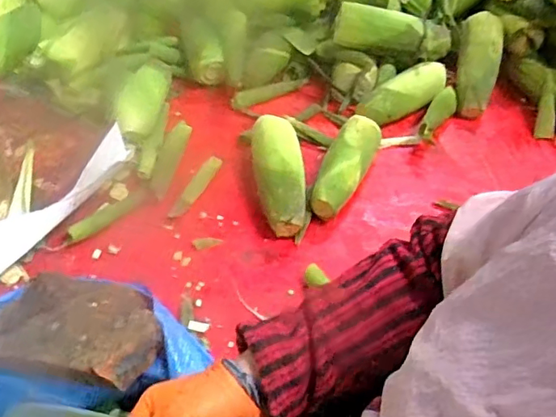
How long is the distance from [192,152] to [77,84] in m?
0.251

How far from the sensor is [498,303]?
285mm

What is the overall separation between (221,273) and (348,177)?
22.5 centimetres

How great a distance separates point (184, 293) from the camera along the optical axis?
2.311 feet

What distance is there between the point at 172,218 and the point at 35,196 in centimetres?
19.3

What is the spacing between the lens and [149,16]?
118.6 centimetres

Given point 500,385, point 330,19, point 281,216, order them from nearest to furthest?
point 500,385 < point 281,216 < point 330,19

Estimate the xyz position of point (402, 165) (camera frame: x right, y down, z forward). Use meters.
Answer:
(0.208, -0.072, 0.889)

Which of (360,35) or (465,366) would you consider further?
(360,35)

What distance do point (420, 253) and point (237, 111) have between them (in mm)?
602

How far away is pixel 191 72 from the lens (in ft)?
3.341

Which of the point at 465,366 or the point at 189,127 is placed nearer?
the point at 465,366

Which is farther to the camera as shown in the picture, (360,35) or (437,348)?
(360,35)

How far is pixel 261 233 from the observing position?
30.77 inches

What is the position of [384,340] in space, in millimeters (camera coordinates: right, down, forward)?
(83, 103, 417)

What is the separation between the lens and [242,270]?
2.400 feet

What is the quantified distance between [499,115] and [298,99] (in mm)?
364

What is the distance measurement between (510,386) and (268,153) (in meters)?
0.578

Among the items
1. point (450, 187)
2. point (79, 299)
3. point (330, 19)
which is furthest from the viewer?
point (330, 19)

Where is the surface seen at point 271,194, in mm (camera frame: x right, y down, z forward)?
(-9, -20, 747)

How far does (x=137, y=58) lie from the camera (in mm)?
988

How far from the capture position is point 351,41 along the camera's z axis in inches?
36.91

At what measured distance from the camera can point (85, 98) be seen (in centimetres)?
94.2
